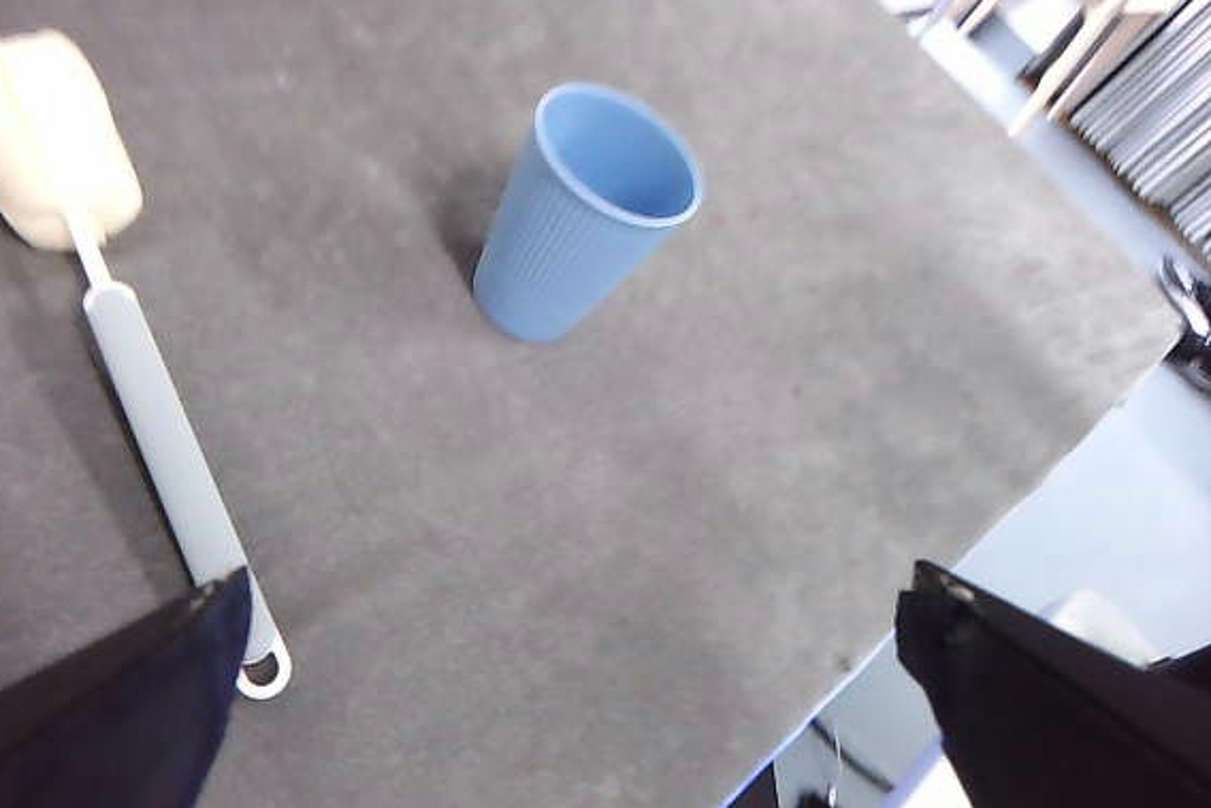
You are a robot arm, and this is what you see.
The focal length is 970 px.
Q1. Set the gripper width for the cup: how wide is it? Use inches.
A1. 2.7 inches

Q2. I need the length of the cup. Use inches.
A2. 4.7 inches

Q3. If I'm looking through this camera, how far away is the cup? Use inches.
A3. 17.9 inches

Q4. Tell me the distance from the camera to the handle. Use inches.
A4. 13.2 inches

